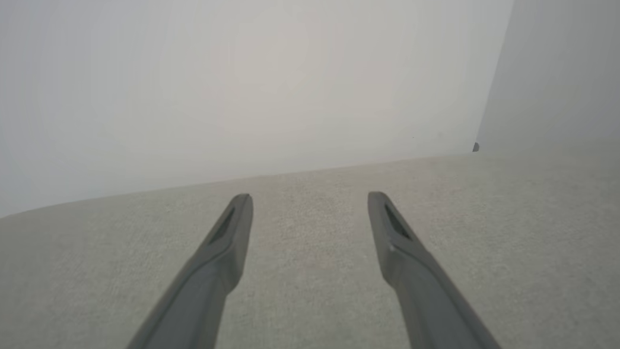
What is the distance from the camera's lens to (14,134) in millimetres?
453

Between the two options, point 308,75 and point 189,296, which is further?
point 308,75

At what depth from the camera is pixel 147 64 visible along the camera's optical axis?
44.3 cm

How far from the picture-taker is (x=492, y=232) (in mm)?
265

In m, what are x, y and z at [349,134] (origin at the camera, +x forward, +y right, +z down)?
(0.582, 0.079, -0.081)

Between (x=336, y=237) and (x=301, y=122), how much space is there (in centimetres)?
32.2

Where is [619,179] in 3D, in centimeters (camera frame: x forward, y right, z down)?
(34.3, 38.8, 0.8)

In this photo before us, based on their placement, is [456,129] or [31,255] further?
[456,129]

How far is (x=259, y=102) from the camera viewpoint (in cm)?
51.1

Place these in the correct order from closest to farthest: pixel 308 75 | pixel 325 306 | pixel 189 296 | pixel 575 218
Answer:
pixel 189 296, pixel 325 306, pixel 575 218, pixel 308 75

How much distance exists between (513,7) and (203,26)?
55.8 centimetres

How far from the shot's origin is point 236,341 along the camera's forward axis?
0.634 feet

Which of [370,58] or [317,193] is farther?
[370,58]

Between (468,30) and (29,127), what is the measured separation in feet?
2.571

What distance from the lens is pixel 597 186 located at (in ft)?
1.082

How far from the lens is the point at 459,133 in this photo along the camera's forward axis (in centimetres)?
64.0

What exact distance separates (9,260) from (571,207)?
56.4 cm

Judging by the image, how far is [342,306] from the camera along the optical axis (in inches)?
8.28

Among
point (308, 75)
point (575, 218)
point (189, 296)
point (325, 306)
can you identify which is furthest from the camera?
point (308, 75)

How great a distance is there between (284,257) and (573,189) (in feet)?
1.102

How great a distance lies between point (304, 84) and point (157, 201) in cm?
30.6

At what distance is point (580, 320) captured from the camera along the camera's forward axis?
193 mm

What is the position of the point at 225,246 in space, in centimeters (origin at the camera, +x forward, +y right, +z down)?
(7.9, -2.2, 1.9)
